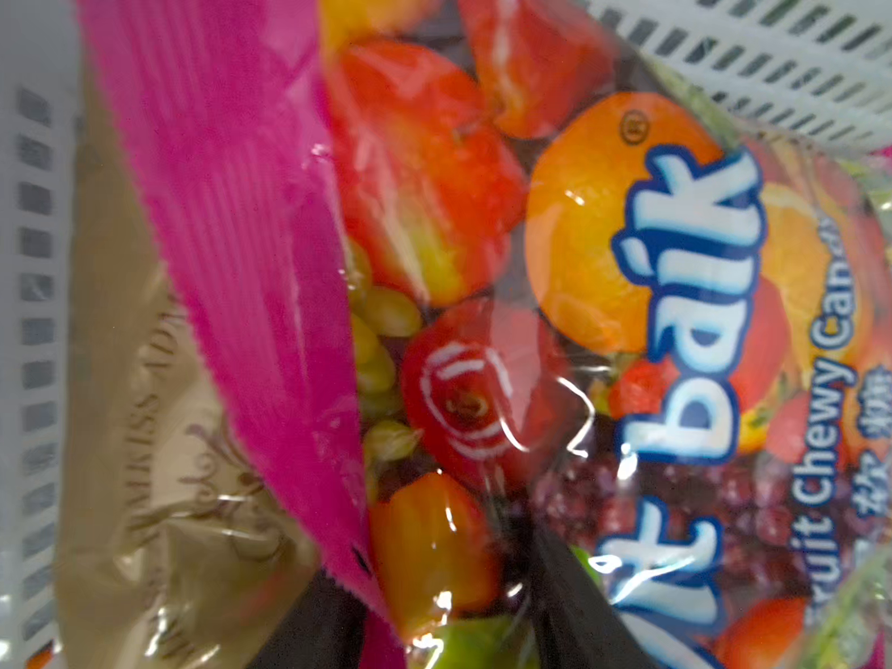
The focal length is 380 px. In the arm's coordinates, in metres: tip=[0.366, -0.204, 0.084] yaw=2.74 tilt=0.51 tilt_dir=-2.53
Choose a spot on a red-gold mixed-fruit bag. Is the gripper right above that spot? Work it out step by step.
Red-gold mixed-fruit bag: at (630, 279)
Going straight down, the gripper lands at: (444, 551)
Offset right in the image ≈ 0.028 m
Offset up in the image ≈ 0.061 m
Image right, in the arm's axes = (cos(yaw), sin(yaw)) = (cos(2.74), sin(2.74)) = (-0.920, 0.391)
Image up, in the arm's axes = (-sin(yaw), cos(yaw)) = (-0.391, -0.920)
Move = offset right × image right + offset up × image up = 0.028 × (-0.920, 0.391) + 0.061 × (-0.391, -0.920) = (-0.050, -0.045) m
New position = tip + move = (0.366, -0.204) + (-0.050, -0.045) = (0.316, -0.249) m
Distance to move = √((-0.050)² + (-0.045)²) = 0.067 m
Lined up (within 0.02 m)? 0.067 ≥ 0.02, so no
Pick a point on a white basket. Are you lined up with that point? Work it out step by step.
White basket: at (853, 72)
Going straight down, the gripper lands at: (444, 551)
Offset right in the image ≈ 0.127 m
Offset up in the image ≈ 0.123 m
Image right, in the arm's axes = (cos(yaw), sin(yaw)) = (cos(2.74), sin(2.74)) = (-0.920, 0.391)
Image up, in the arm's axes = (-sin(yaw), cos(yaw)) = (-0.391, -0.920)
Move = offset right × image right + offset up × image up = 0.127 × (-0.920, 0.391) + 0.123 × (-0.391, -0.920) = (-0.165, -0.064) m
New position = tip + move = (0.366, -0.204) + (-0.165, -0.064) = (0.201, -0.268) m
Distance to move = √((-0.165)² + (-0.064)²) = 0.177 m
Lined up (within 0.02 m)? 0.177 ≥ 0.02, so no
